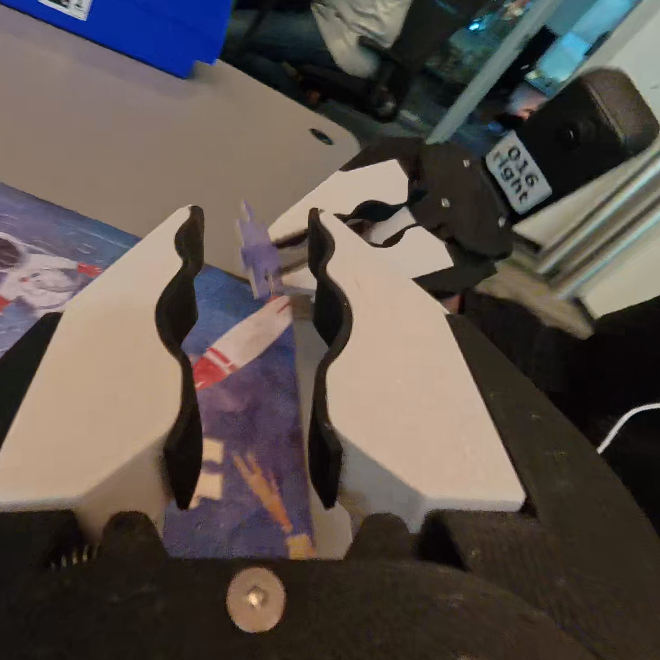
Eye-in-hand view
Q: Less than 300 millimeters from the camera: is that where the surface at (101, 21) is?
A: No
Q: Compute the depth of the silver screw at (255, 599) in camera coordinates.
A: 56 millimeters
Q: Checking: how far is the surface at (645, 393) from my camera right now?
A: 338 millimeters
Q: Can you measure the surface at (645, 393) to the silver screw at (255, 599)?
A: 344 millimeters
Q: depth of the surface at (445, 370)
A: 88 millimeters
